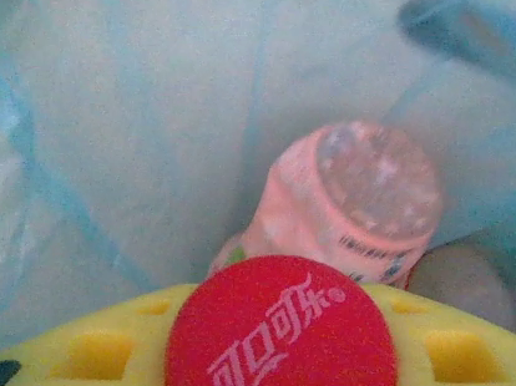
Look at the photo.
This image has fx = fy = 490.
claw tip to the red cap @ (282, 348) distance: 34mm
claw tip to the pink bottle distance: 92mm
